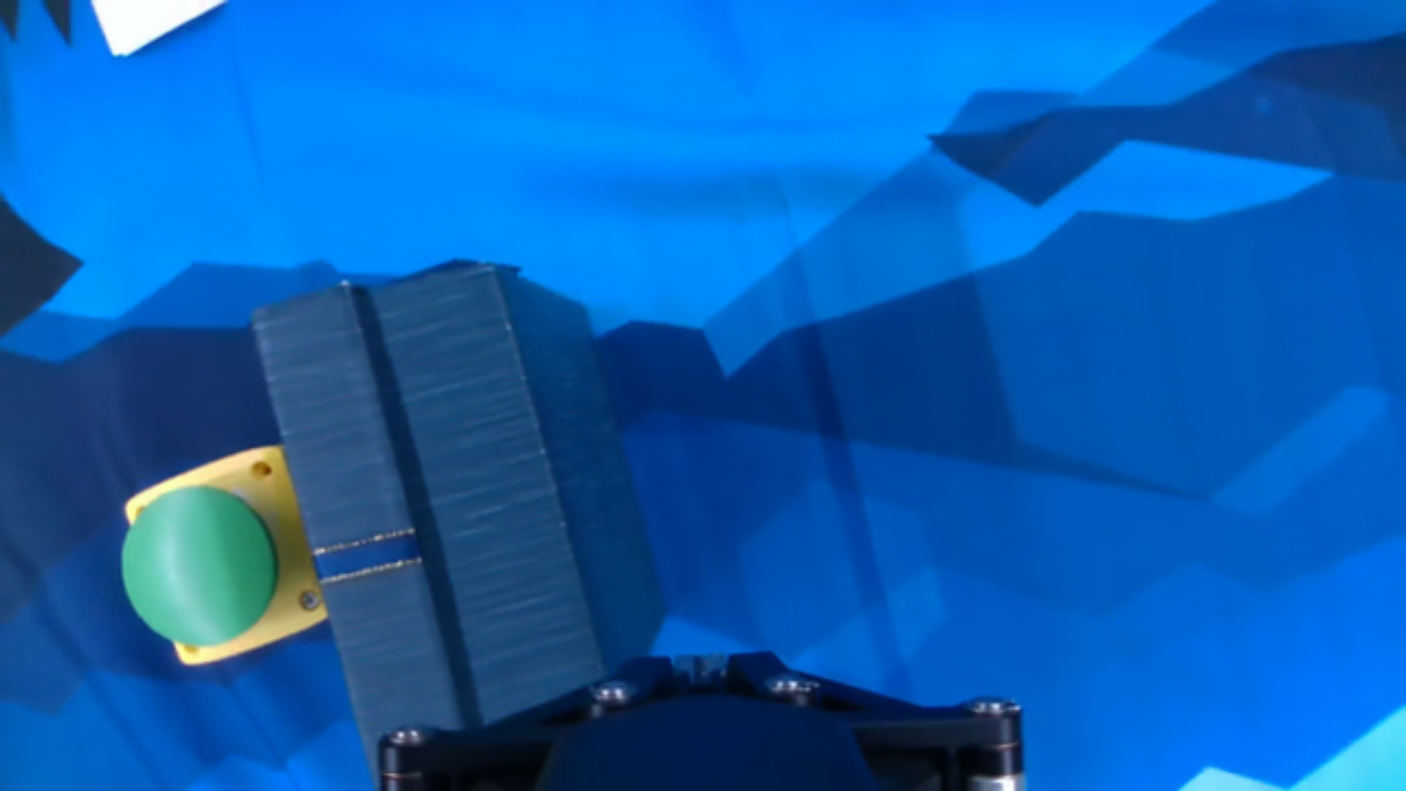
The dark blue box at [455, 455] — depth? around 11.5 inches
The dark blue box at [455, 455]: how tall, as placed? around 6.0 inches
